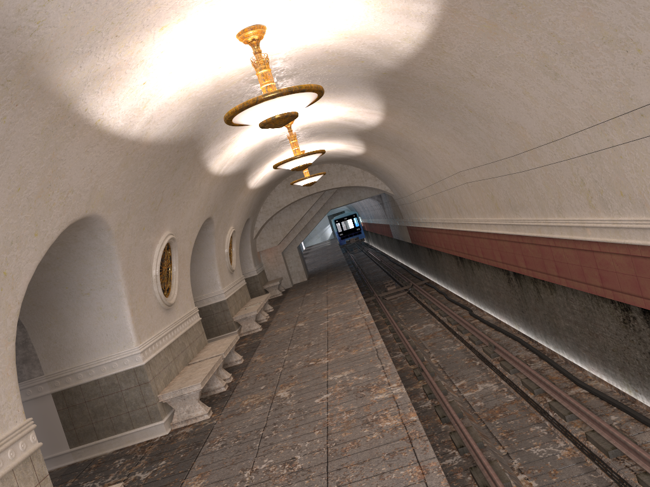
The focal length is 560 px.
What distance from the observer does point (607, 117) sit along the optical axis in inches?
188

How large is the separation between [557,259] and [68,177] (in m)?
5.88

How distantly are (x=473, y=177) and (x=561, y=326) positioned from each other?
284 cm

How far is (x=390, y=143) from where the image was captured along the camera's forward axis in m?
12.4

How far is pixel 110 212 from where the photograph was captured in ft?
20.9

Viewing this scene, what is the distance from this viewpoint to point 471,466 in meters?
6.24

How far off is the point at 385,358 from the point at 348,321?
3454mm

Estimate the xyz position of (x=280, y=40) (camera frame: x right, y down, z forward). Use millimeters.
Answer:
(-469, -2127, 5904)

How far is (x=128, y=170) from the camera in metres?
6.36

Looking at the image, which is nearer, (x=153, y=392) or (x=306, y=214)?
(x=153, y=392)

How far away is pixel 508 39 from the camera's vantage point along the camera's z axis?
4917mm

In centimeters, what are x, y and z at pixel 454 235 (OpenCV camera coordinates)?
(301, -18, 1307)

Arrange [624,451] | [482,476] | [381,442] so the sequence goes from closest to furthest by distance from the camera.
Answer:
[381,442] → [624,451] → [482,476]

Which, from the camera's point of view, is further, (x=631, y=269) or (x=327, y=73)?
(x=327, y=73)

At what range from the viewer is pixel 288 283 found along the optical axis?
21.6 m

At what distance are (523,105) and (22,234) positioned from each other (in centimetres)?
497

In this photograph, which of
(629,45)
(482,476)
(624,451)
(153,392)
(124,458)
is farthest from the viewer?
(153,392)

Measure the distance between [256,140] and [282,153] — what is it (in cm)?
325

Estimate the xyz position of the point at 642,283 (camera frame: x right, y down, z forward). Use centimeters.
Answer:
(306, 38, 542)

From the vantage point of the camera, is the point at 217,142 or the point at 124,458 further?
the point at 217,142

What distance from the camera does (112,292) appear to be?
725 cm

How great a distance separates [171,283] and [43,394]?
104 inches

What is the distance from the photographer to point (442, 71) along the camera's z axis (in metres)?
6.48
